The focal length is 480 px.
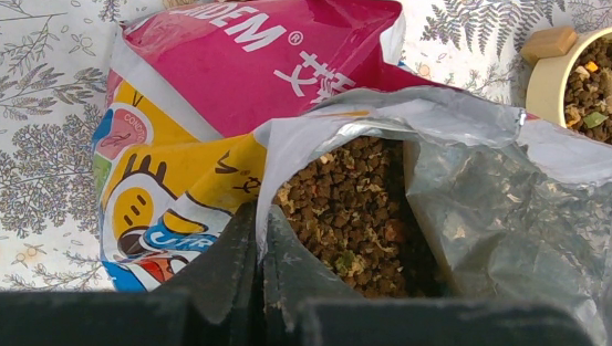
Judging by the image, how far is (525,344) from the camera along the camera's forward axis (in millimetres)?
34

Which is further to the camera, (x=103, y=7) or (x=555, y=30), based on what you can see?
(x=555, y=30)

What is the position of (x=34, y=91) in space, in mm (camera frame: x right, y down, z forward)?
(-202, -61, 335)

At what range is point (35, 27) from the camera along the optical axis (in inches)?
12.98

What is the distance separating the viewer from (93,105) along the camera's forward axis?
1.143ft

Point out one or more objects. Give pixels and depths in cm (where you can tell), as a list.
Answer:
- cream round bowl (545, 92): 42.6 cm
- open pink-and-yellow foil-lined bag (237, 72)

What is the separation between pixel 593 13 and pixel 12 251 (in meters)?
0.563

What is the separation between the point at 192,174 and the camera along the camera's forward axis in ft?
0.527

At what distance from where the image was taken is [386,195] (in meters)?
0.217

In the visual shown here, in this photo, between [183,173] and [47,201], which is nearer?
[183,173]

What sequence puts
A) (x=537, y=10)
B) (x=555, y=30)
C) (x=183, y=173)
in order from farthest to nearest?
(x=537, y=10), (x=555, y=30), (x=183, y=173)

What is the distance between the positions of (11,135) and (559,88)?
0.439 meters

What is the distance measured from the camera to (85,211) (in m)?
0.356

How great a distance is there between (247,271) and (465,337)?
63 millimetres

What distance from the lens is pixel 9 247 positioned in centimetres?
34.2

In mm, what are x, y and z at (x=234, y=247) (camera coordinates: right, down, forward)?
(-16, 16, 104)

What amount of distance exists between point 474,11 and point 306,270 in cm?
41.3

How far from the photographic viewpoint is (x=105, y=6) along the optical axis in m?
0.343
